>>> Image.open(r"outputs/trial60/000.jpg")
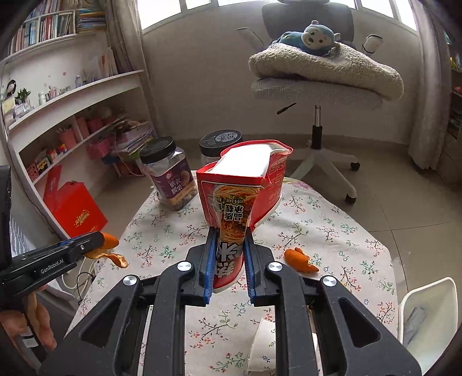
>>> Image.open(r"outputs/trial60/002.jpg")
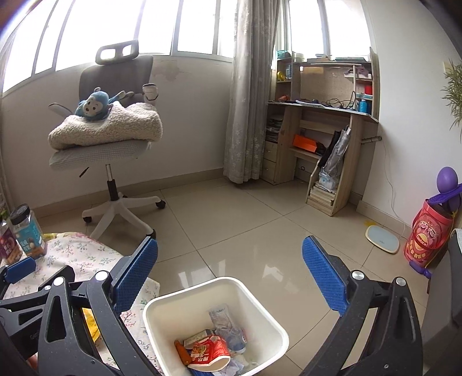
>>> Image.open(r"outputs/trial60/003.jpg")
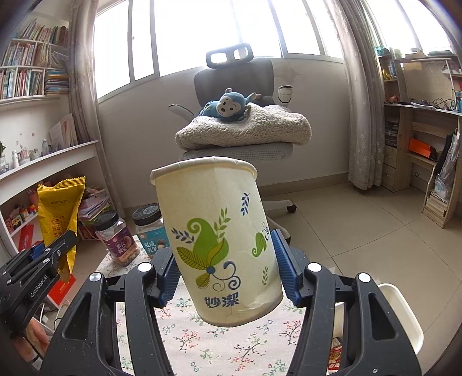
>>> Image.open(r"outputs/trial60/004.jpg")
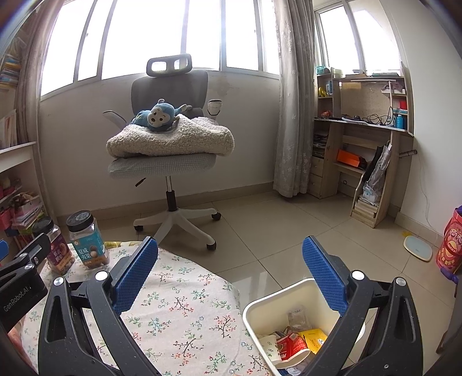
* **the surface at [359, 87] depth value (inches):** 44.8
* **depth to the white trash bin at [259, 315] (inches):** 13.4
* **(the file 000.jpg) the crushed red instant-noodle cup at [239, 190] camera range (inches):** 3.6
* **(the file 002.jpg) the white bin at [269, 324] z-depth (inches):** 10.4
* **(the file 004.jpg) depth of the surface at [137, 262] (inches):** 3.2
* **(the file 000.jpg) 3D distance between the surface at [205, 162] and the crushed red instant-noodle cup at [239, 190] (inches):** 11.3
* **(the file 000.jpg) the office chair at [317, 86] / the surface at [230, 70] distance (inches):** 29.8
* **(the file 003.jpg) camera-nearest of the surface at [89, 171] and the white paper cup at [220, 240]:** white paper cup at [220, 240]
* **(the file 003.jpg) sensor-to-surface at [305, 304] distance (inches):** 2.5
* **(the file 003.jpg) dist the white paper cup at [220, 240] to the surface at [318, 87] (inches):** 58.3
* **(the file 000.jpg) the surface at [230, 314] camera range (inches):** 9.1
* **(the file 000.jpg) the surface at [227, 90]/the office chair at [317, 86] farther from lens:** surface at [227, 90]
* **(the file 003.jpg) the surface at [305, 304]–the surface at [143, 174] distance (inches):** 57.5
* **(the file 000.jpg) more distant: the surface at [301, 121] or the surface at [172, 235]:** surface at [301, 121]
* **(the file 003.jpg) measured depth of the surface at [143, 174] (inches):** 51.5
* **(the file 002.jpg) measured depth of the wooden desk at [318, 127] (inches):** 51.4
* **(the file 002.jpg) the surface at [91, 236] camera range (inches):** 26.0
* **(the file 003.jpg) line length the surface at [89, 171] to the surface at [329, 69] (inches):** 85.3
